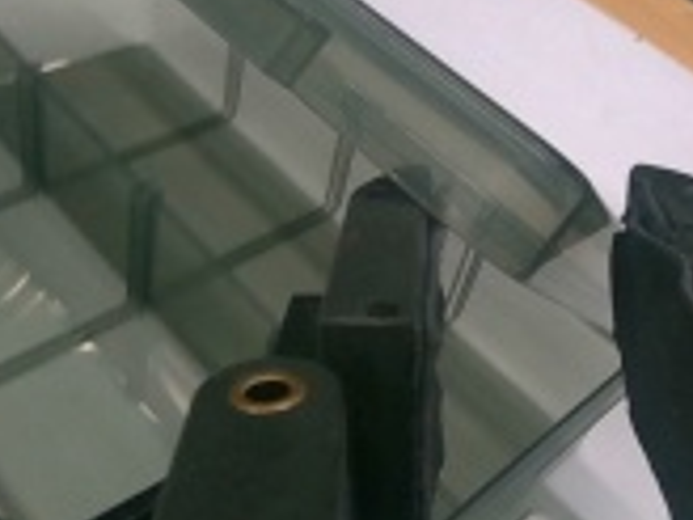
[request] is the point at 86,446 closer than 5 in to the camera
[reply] No
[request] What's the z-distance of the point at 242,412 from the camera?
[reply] About 3 in
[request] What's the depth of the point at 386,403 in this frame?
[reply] About 3 in
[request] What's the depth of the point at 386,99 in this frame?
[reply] About 4 in
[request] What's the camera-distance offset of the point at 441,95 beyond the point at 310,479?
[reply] About 1 in
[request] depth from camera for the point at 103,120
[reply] About 11 in
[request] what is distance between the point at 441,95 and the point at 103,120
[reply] About 8 in
